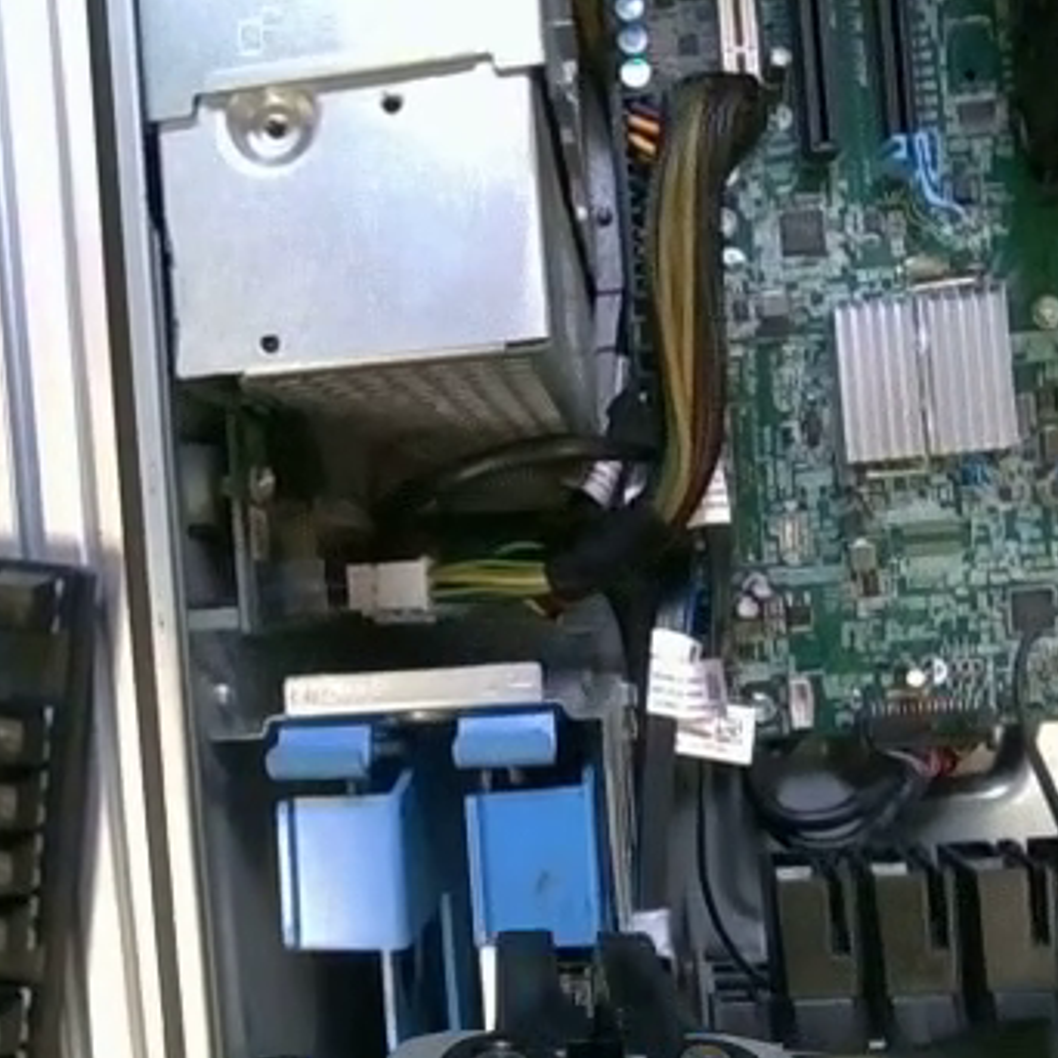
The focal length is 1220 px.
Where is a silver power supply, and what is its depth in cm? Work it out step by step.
Position in the image: (357, 29)
Endpoints: (160, 159), (579, 120)
Span in pixels = sqrt((579 - 160)^2 + (159 - 120)^2) = 421 px
Real span: about 7.2 cm
Distance = focal length * real span / span in pixels = 1220 * 7.2 / 421 = 20.9 cm
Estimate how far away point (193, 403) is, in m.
0.214
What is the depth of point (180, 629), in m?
0.202
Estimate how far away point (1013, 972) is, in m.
0.254
